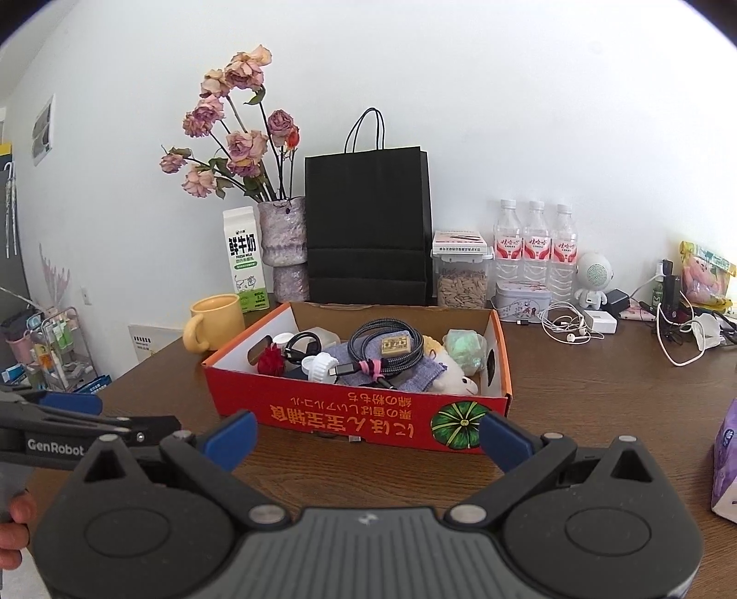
Distance from camera: which is greater, the point at <658, 291> or the point at <628, 367>? Reply in plain English. Answer: Probably the point at <658, 291>.
The point at <589, 183>: less than 38 cm from camera? Yes or no? Answer: no
If I drew a straight line from the point at <628, 367> to the point at <593, 424>, how long would it be? Answer in centimetres. No need to be exact. Reply in plain English. Answer: ~18 cm
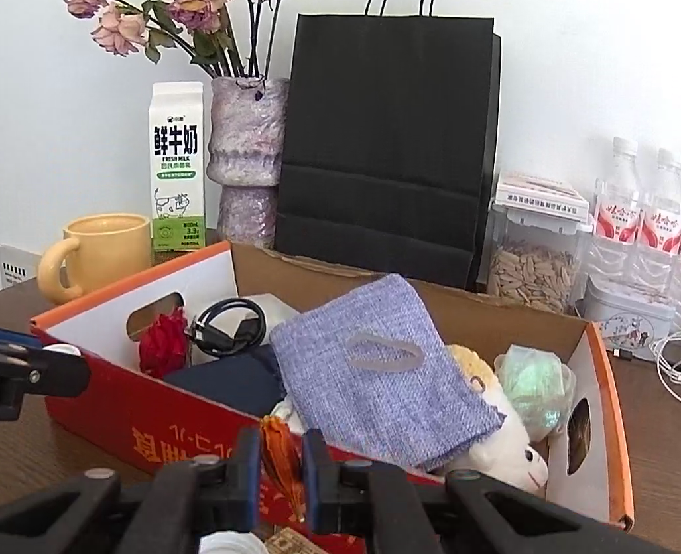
Distance from camera: which is greater, the point at <418, 396> or the point at <210, 206>? Reply in plain English. Answer: Probably the point at <210, 206>.
The point at <221, 353>: less than 20 cm from camera? Yes or no? Answer: no
If I drew a straight line from the point at <17, 244> to the point at <266, 220>, how long would it be? Answer in centimetres. No need to be exact. Reply in plain English. Answer: ~86 cm
